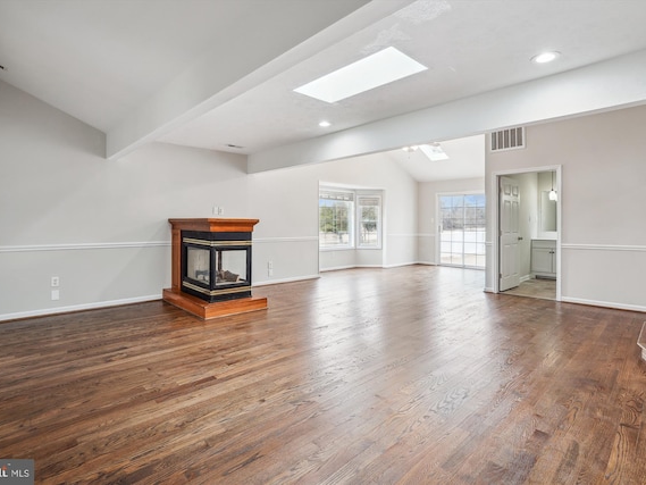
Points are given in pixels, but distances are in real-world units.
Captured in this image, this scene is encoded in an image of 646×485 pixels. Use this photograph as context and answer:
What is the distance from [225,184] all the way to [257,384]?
4.22 metres

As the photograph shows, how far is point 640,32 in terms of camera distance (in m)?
2.34

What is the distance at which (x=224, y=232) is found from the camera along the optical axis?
4.46m

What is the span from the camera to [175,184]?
543cm

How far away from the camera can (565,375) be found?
2.68 meters

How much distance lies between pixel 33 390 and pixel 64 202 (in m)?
2.81

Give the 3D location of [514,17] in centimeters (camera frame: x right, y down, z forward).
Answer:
(118, -138, 218)

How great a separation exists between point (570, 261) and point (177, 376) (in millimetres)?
5282

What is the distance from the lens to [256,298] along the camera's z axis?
190 inches

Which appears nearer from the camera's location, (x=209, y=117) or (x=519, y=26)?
(x=519, y=26)

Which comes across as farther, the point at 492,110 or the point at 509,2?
the point at 492,110

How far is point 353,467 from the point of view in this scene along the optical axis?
167 cm

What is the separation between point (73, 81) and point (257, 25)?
8.49ft

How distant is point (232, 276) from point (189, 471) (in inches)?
126

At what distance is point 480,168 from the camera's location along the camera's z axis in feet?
27.8

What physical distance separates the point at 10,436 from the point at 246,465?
1341mm

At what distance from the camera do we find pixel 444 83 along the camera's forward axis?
316 cm

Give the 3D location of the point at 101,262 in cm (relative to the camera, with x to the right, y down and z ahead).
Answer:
(-300, 28, 475)

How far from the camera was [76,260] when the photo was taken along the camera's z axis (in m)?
4.54

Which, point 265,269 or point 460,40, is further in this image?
point 265,269

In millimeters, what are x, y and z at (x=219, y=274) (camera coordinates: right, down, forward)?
(-1341, 412, 4555)

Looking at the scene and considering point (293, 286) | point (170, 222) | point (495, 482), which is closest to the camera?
point (495, 482)

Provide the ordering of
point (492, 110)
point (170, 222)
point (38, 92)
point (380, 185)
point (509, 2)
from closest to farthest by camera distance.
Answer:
point (509, 2), point (492, 110), point (38, 92), point (170, 222), point (380, 185)
